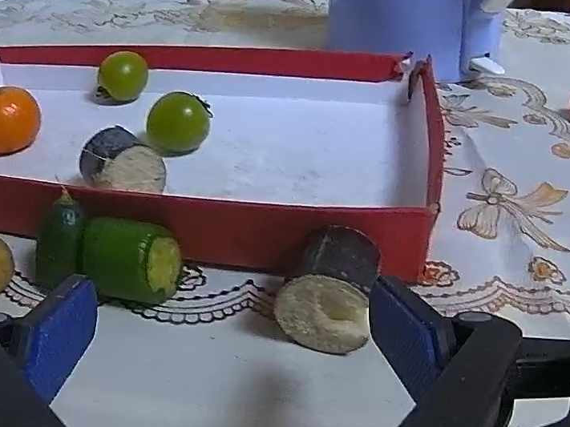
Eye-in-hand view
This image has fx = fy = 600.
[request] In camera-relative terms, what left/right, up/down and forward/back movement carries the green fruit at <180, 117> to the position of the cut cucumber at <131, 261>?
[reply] Left by 0.9 centimetres / down by 5.8 centimetres / back by 11.0 centimetres.
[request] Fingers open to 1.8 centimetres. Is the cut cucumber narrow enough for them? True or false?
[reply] False.
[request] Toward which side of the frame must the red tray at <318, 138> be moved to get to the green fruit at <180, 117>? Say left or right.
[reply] Left.
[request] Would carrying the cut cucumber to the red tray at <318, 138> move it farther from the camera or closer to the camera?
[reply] Farther.
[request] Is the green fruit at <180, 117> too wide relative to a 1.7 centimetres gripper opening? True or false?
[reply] True.
